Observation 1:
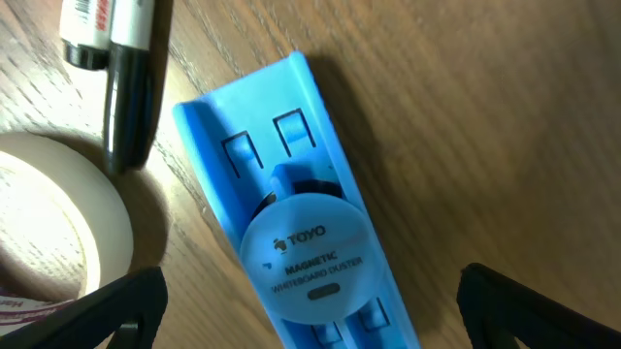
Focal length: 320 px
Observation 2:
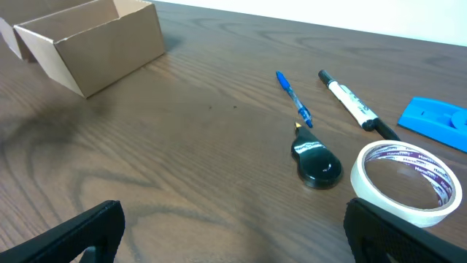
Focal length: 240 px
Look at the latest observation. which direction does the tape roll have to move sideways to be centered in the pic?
Left
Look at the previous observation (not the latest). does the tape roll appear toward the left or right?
Left
